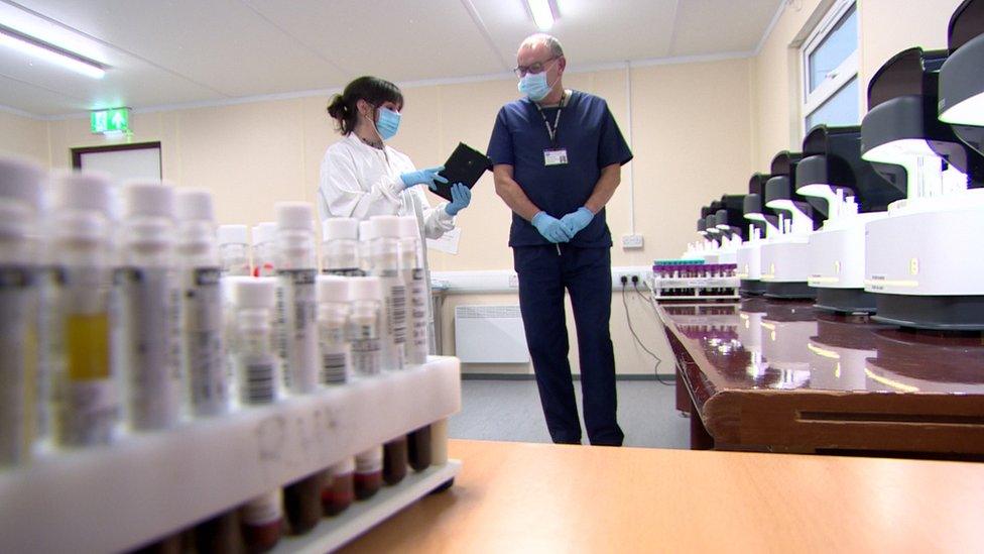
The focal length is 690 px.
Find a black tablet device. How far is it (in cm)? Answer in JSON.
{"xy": [462, 169], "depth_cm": 275.7}
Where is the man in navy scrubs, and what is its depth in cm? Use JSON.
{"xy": [561, 234], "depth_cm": 240.0}
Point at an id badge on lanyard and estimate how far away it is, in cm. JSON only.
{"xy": [551, 132], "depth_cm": 252.0}
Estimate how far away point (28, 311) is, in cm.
71.0
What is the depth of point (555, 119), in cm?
253.9
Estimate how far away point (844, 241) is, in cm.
188.7
